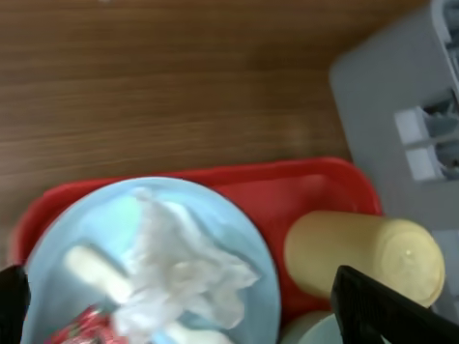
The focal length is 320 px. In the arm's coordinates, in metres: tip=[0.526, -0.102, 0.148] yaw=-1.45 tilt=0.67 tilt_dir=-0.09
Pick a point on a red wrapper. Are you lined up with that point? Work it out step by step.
Red wrapper: at (81, 328)
Spot straight below the gripper: (150, 251)
Error right in the image ≈ -0.047 m
Error up in the image ≈ -0.052 m
Image right, in the arm's axes = (cos(yaw), sin(yaw)) = (cos(-1.45), sin(-1.45)) = (0.121, -0.993)
Image up, in the arm's axes = (-sin(yaw), cos(yaw)) = (0.993, 0.121)
Move = error right · image right + error up · image up = -0.047 · (0.121, -0.993) + (-0.052) · (0.993, 0.121) = (-0.057, 0.040) m
Target = tip + move = (0.526, -0.102) + (-0.057, 0.040) = (0.469, -0.062) m
Distance to move = √((-0.057)² + 0.040²) = 0.070 m
Lined up (within 0.02 m)? 0.070 ≥ 0.02, so no
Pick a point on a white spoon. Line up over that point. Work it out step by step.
White spoon: at (98, 272)
Spot straight below the gripper: (150, 251)
Error right in the image ≈ -0.038 m
Error up in the image ≈ -0.015 m
Image right, in the arm's axes = (cos(yaw), sin(yaw)) = (cos(-1.45), sin(-1.45)) = (0.121, -0.993)
Image up, in the arm's axes = (-sin(yaw), cos(yaw)) = (0.993, 0.121)
Move = error right · image right + error up · image up = -0.038 · (0.121, -0.993) + (-0.015) · (0.993, 0.121) = (-0.019, 0.036) m
Target = tip + move = (0.526, -0.102) + (-0.019, 0.036) = (0.507, -0.066) m
Distance to move = √((-0.019)² + 0.036²) = 0.041 m
Lined up already (within 0.02 m)? 0.041 ≥ 0.02, so no
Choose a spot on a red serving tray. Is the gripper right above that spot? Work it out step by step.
Red serving tray: at (328, 180)
Spot straight below the gripper: (150, 251)
Error right in the image ≈ 0.160 m
Error up in the image ≈ 0.062 m
Image right, in the arm's axes = (cos(yaw), sin(yaw)) = (cos(-1.45), sin(-1.45)) = (0.121, -0.993)
Image up, in the arm's axes = (-sin(yaw), cos(yaw)) = (0.993, 0.121)
Move = error right · image right + error up · image up = 0.160 · (0.121, -0.993) + 0.062 · (0.993, 0.121) = (0.081, -0.151) m
Target = tip + move = (0.526, -0.102) + (0.081, -0.151) = (0.607, -0.253) m
Distance to move = √(0.081² + (-0.151)²) = 0.171 m
Lined up (within 0.02 m)? 0.171 ≥ 0.02, so no
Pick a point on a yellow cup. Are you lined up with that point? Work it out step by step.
Yellow cup: at (361, 257)
Spot straight below the gripper: (150, 251)
Error right in the image ≈ 0.130 m
Error up in the image ≈ -0.001 m
Image right, in the arm's axes = (cos(yaw), sin(yaw)) = (cos(-1.45), sin(-1.45)) = (0.121, -0.993)
Image up, in the arm's axes = (-sin(yaw), cos(yaw)) = (0.993, 0.121)
Move = error right · image right + error up · image up = 0.130 · (0.121, -0.993) + (-0.001) · (0.993, 0.121) = (0.015, -0.129) m
Target = tip + move = (0.526, -0.102) + (0.015, -0.129) = (0.541, -0.231) m
Distance to move = √(0.015² + (-0.129)²) = 0.130 m
Lined up (within 0.02 m)? 0.130 ≥ 0.02, so no
